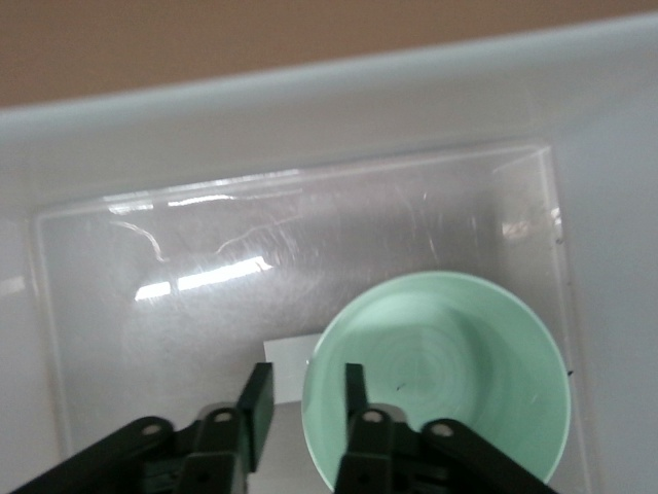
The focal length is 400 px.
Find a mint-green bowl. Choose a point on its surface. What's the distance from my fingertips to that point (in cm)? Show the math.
Where the fingertips would meet: at (307, 402), depth: about 16.4 cm
Mint-green bowl: at (448, 347), depth: about 22.4 cm
Ahead = object depth - fingertip depth = 22.4 - 16.4 = 6.0 cm
Right of the fingertips: about 7.6 cm
Down from the fingertips: about -0.8 cm
Distance = sqrt(ahead^2 + right^2 + down^2) = sqrt(6.0^2 + 7.6^2 + (-0.8)^2) = 9.7 cm
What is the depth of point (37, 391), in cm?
21.3
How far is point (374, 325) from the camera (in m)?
0.224
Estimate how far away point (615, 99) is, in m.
0.173
